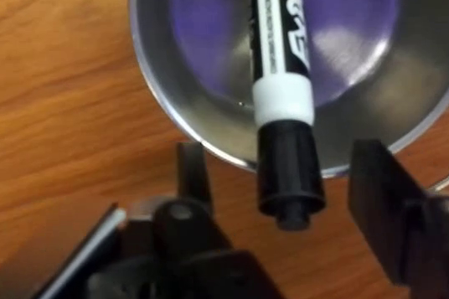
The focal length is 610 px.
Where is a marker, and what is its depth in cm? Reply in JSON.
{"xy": [290, 172], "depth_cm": 14.6}
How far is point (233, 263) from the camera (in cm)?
10.6
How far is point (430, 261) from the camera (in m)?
0.10
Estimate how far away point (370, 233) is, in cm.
12.0
